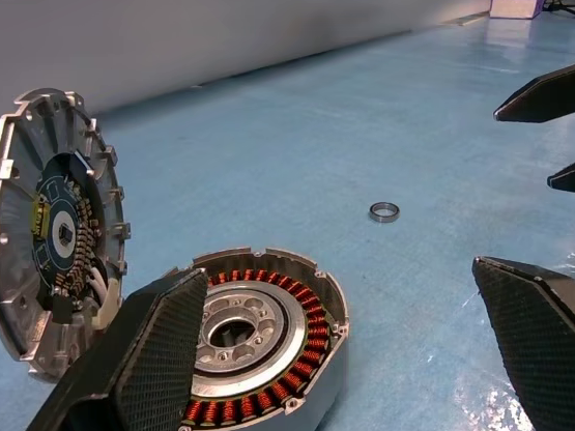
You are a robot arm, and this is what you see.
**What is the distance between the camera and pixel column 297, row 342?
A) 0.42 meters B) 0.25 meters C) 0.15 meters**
C

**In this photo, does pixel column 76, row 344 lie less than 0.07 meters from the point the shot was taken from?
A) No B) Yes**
A

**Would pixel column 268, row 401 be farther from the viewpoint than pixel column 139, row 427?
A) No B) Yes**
B

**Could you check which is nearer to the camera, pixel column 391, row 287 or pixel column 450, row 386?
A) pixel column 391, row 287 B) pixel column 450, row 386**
B

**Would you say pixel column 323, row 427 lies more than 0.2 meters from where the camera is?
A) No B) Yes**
A

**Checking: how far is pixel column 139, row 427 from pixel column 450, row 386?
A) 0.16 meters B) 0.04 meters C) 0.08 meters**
A

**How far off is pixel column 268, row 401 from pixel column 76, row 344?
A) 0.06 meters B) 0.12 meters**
A

